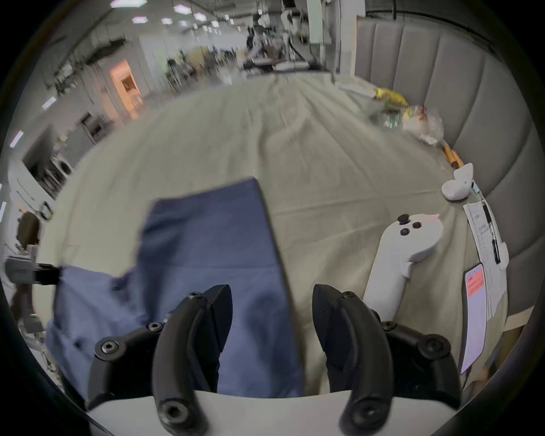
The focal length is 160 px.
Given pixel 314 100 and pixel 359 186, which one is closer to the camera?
pixel 359 186

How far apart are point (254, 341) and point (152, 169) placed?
0.33m

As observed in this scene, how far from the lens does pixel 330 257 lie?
0.470ft

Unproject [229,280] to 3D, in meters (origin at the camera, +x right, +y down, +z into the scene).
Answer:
(-0.039, 0.057, 0.136)

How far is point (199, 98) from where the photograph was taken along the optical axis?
1.565 ft

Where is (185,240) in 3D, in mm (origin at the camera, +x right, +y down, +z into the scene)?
(-97, 25, 161)

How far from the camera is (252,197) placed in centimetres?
18.5

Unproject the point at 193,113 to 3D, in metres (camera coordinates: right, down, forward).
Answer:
(-0.238, -0.316, 0.382)

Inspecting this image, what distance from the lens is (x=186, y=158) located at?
25.0 centimetres

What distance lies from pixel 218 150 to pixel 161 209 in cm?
13.4

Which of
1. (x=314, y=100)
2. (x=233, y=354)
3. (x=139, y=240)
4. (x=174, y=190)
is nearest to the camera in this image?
(x=233, y=354)

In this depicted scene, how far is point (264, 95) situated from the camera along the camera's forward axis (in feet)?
1.24

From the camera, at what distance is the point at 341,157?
0.688ft

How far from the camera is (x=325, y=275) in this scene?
0.14 meters

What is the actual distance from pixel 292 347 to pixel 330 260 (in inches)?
3.37

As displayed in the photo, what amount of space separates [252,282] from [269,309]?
29mm

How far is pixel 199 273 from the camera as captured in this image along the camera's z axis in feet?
0.46

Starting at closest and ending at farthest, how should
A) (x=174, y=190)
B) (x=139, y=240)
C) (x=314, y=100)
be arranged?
1. (x=139, y=240)
2. (x=174, y=190)
3. (x=314, y=100)

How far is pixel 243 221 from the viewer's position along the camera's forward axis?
0.559ft

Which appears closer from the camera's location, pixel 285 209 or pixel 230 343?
pixel 230 343

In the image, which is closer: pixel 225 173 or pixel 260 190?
pixel 260 190

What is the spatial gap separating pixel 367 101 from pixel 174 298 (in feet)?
1.86

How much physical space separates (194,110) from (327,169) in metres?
0.47
